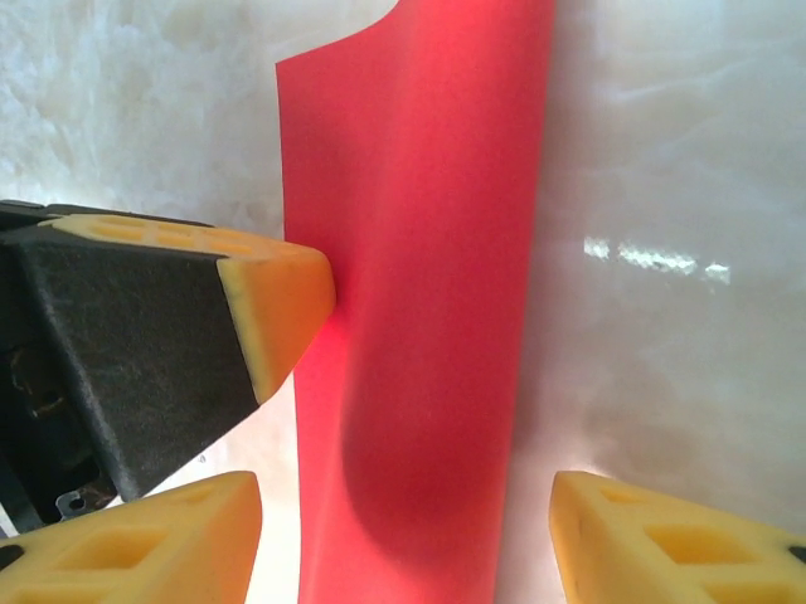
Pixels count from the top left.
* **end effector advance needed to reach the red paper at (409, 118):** 3.8 cm.
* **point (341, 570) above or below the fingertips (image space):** Below.
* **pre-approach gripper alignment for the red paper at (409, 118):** Right by 0.1 cm, up by 6.3 cm.
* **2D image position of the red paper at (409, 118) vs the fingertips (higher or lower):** Higher.
